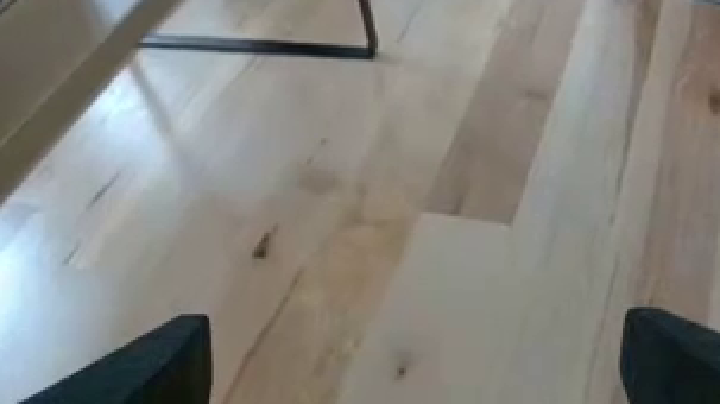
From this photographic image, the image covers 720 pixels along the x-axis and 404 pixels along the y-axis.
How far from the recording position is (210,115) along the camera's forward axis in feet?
1.559

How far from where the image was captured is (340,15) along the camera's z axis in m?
0.529

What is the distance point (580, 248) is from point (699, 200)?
0.060m

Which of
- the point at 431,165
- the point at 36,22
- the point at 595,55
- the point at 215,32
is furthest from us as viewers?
the point at 215,32

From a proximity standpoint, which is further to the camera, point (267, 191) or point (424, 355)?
point (267, 191)

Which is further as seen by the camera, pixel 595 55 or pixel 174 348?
pixel 595 55

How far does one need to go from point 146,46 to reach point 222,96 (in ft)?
0.337

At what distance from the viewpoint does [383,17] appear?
0.518 m

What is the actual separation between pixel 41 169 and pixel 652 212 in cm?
35.1

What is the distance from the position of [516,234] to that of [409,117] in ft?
0.353

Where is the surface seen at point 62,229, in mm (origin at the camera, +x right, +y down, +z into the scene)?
(-166, 15, 426)

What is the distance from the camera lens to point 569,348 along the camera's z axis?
31.3cm

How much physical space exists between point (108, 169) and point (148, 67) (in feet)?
0.346

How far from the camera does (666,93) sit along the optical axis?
410 mm

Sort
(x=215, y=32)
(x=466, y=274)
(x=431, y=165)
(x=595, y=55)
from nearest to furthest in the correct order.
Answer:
(x=466, y=274) → (x=431, y=165) → (x=595, y=55) → (x=215, y=32)

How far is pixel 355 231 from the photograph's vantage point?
1.251 feet

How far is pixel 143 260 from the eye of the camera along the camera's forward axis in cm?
39.6

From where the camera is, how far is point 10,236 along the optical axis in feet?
1.414

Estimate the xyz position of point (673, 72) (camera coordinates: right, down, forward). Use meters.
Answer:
(0.170, -0.070, 0.422)

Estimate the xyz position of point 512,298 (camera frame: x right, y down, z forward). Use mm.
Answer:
(66, 42, 336)

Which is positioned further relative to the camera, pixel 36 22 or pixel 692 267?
pixel 692 267

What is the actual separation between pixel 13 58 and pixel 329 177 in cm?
18.6

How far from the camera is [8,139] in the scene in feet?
0.757
